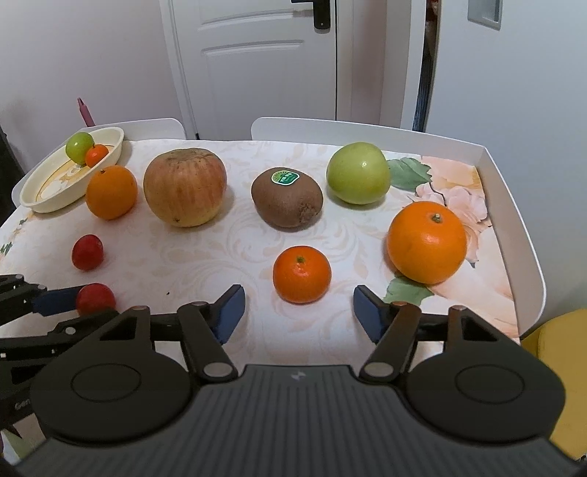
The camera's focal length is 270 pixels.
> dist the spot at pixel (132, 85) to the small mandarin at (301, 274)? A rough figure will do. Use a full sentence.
The real-world distance between the spot at pixel (132, 85) and the small mandarin at (301, 274) is approximately 124cm.
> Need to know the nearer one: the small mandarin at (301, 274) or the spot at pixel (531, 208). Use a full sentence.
Measured from the camera, the closer of the small mandarin at (301, 274) and the spot at pixel (531, 208) is the small mandarin at (301, 274).
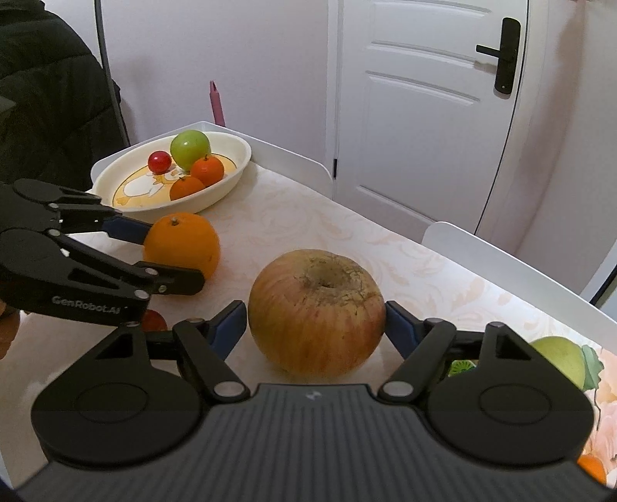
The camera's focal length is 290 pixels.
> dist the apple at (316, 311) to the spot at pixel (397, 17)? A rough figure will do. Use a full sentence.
The real-world distance between the apple at (316, 311) and the spot at pixel (397, 17) is approximately 118cm.
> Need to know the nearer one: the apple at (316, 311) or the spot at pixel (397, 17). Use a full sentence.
Measured from the camera, the closer of the apple at (316, 311) and the spot at pixel (397, 17) is the apple at (316, 311).
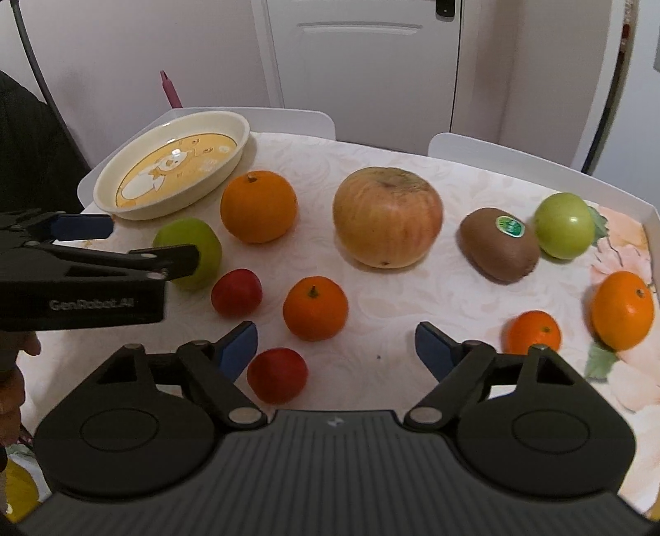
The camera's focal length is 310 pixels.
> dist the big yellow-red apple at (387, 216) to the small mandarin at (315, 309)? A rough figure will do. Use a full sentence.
The real-world distance between the big yellow-red apple at (387, 216) and the small mandarin at (315, 309) is approximately 7cm.
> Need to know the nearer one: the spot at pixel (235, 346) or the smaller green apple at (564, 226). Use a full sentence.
Measured from the camera, the closer of the spot at pixel (235, 346) and the smaller green apple at (564, 226) is the spot at pixel (235, 346).
